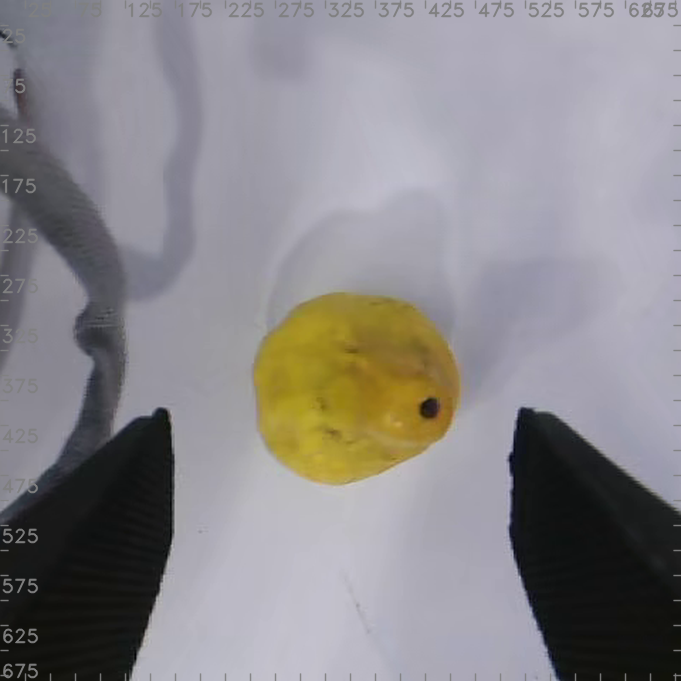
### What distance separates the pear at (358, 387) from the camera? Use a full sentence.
The distance between the lens and the pear at (358, 387) is 228 millimeters.

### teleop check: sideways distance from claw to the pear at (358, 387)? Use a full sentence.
The lateral move that lines the hand up with the pear at (358, 387) is 7 millimeters right.

